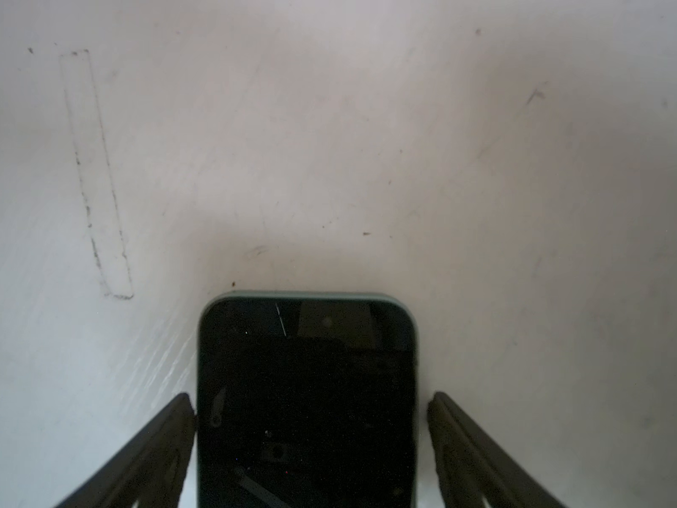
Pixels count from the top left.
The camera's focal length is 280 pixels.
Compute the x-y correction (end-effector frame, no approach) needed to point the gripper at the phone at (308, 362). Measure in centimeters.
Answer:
left: 0.0cm, up: 1.3cm
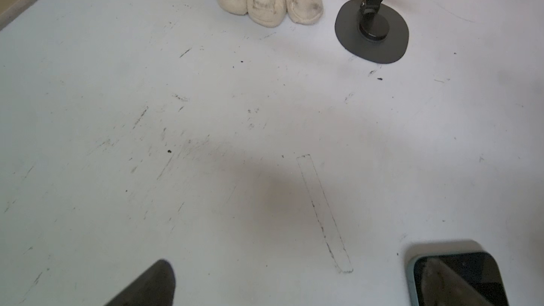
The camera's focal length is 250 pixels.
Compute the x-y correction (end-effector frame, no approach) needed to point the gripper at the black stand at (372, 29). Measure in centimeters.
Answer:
right: 7.8cm, up: 5.7cm
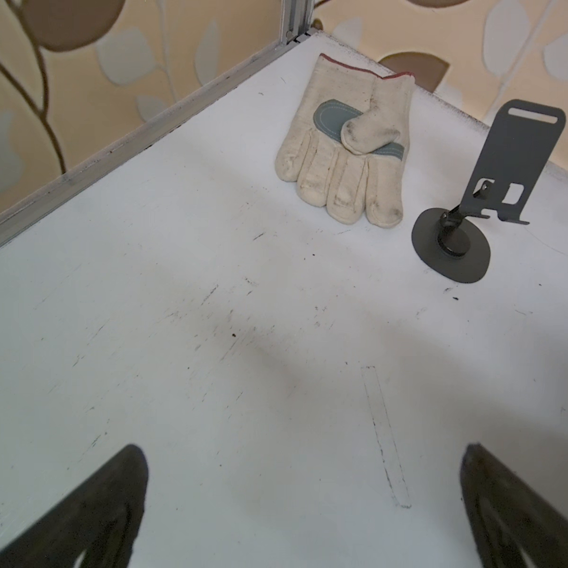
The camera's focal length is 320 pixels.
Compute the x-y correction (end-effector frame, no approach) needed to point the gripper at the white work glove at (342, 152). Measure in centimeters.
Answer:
right: 4.1cm, up: 5.1cm
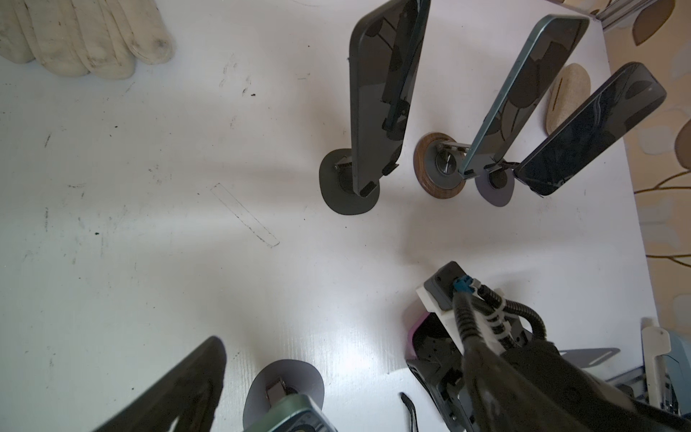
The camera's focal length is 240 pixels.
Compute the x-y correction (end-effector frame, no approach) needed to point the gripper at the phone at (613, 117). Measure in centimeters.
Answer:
right: 30.6cm, up: 5.7cm
